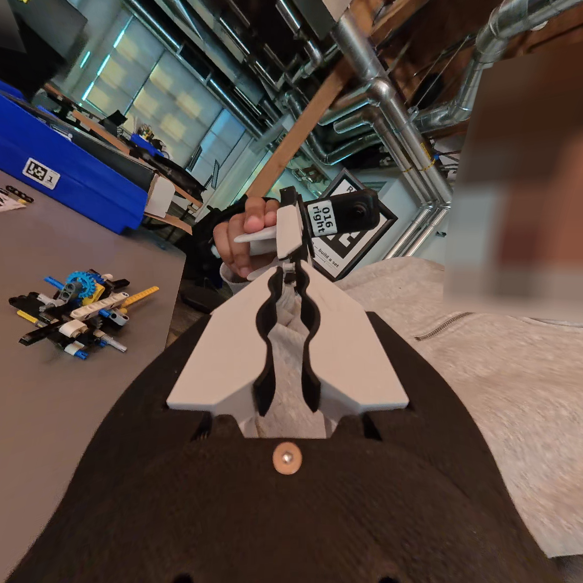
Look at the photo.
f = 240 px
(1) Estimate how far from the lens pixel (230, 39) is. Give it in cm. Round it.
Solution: 358 centimetres
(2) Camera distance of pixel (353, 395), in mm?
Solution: 66 millimetres
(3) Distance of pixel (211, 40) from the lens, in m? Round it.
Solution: 3.98 metres
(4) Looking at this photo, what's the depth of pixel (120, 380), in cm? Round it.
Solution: 21 centimetres
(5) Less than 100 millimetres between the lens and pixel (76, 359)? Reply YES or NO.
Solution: NO
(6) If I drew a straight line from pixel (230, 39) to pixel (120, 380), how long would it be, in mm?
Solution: 5109 millimetres
